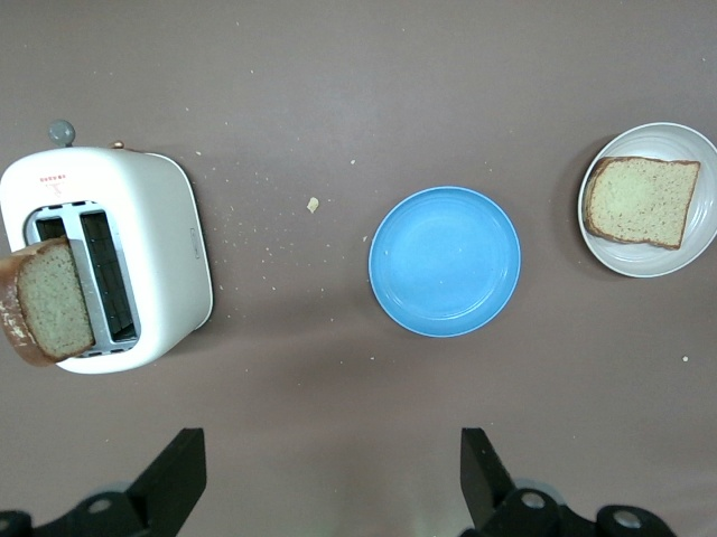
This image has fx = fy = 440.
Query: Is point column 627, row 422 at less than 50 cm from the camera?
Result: No
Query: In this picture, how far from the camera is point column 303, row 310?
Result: The scene depth at point column 303, row 310 is 59.2 cm.
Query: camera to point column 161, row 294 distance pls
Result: Point column 161, row 294 sits 43.0 cm from the camera.
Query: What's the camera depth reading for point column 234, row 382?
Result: In camera coordinates, point column 234, row 382 has a depth of 60.8 cm.
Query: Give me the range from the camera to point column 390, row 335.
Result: Seen from the camera, point column 390, row 335 lies at a depth of 60.2 cm.
